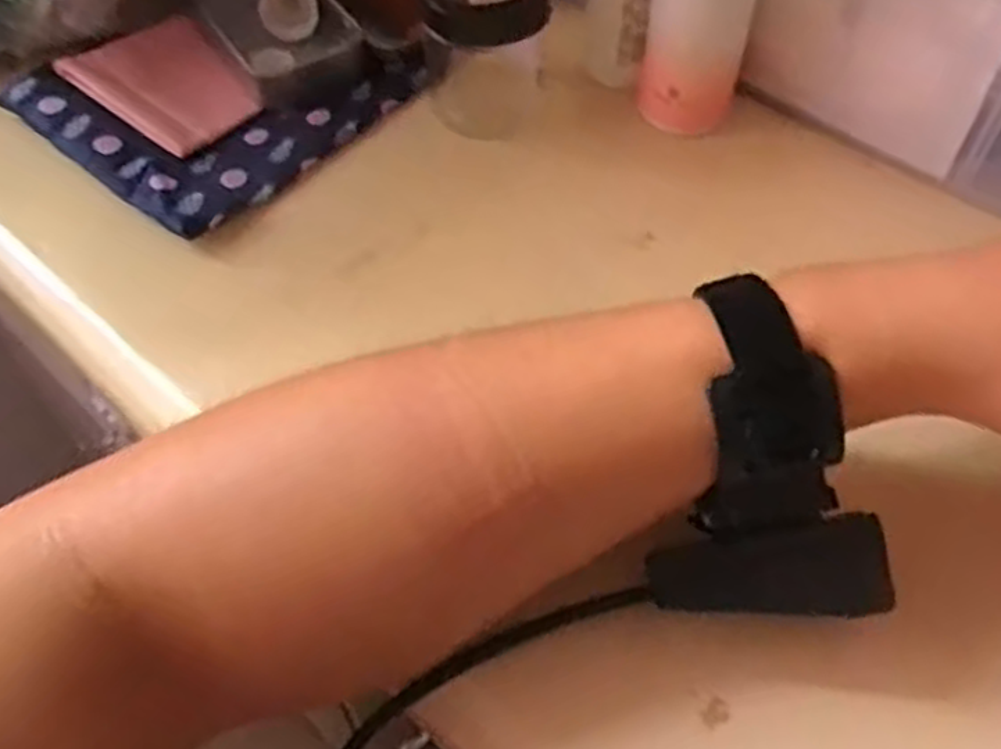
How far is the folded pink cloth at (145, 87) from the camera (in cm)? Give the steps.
Edges: (53, 63), (262, 110)
Actual size ≈ 10.3 cm
Size in pixels = √((262 - 53)² + (110 - 63)²) = 214 px
Focal length ≈ 940 px
Depth = focal length × actual size / size in pixels = 940 × 10.3 / 214 = 45.2 cm
